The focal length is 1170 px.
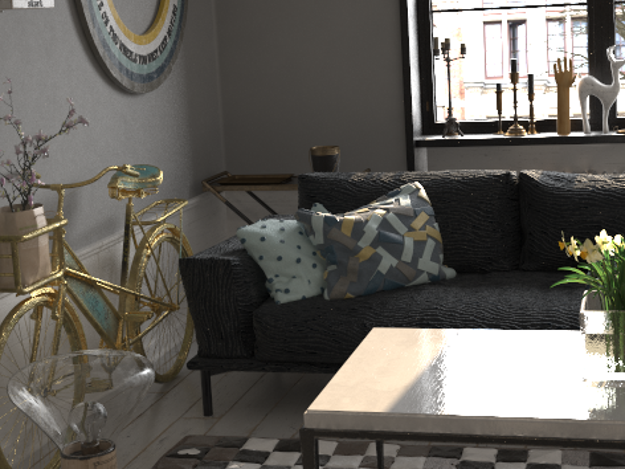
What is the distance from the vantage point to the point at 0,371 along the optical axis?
3896mm

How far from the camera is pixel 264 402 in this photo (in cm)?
441

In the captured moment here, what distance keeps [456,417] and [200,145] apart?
124 inches

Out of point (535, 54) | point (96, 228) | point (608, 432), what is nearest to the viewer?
point (608, 432)

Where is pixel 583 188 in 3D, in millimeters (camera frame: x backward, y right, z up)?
(-4337, 1011, 170)

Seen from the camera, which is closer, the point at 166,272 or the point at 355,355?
the point at 355,355

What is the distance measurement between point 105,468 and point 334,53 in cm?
267

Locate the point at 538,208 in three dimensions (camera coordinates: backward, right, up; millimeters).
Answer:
(-4378, 849, 97)

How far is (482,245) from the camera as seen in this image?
14.6 feet

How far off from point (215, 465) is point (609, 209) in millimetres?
1691

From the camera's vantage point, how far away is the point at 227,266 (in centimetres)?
418

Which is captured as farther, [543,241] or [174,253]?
[174,253]

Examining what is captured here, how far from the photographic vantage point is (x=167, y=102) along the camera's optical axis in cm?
520

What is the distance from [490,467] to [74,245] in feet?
5.73

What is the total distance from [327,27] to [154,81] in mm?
1025

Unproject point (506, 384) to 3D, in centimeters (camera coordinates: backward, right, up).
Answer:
(-286, 47, -36)

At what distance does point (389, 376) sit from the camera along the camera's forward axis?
2974 mm

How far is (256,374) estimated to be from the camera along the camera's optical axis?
4.74 meters

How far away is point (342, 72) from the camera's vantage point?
18.4 ft

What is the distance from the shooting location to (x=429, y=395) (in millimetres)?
2817

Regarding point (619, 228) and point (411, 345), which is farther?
point (619, 228)

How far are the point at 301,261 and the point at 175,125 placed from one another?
1.31 metres

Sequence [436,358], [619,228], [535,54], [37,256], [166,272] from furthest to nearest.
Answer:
[535,54] → [166,272] → [619,228] → [37,256] → [436,358]
